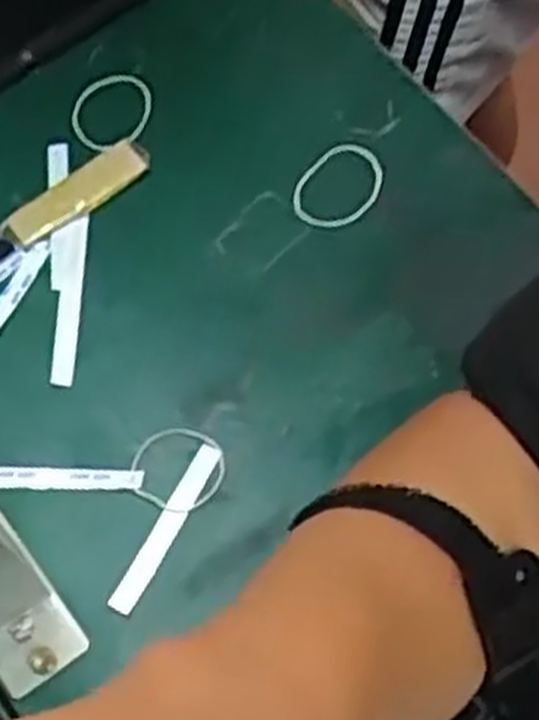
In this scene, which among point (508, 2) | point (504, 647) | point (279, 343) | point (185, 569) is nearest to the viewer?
point (504, 647)

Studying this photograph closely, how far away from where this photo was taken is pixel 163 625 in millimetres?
453

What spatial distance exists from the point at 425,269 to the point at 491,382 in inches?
7.00

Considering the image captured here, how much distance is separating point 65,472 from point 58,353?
2.38 inches

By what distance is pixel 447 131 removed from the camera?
57.2cm

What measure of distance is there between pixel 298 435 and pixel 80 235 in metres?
0.15

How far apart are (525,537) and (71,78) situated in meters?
0.37

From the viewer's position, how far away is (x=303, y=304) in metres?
0.53

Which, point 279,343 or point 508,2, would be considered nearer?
point 279,343

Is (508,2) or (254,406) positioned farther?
(508,2)

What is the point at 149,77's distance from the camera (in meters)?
0.59

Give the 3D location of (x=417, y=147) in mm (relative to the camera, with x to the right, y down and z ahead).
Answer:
(77, -110, 568)

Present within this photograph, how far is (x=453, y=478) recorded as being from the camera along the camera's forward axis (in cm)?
36.8

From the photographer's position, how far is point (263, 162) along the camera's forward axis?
21.81 inches

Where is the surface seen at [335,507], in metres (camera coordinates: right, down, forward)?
(0.021, 0.048, 0.338)

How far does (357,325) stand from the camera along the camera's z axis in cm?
52.5

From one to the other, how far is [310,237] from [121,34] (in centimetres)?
17.2

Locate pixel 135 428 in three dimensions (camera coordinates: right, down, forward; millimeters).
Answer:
(-64, 33, 498)

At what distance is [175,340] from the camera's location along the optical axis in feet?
1.70

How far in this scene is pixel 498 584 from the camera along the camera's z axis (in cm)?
33.8

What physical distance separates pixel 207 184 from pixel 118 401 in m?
0.13

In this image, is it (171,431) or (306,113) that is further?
(306,113)

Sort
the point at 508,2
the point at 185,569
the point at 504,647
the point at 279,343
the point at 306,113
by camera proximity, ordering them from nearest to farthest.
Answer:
the point at 504,647
the point at 185,569
the point at 279,343
the point at 306,113
the point at 508,2
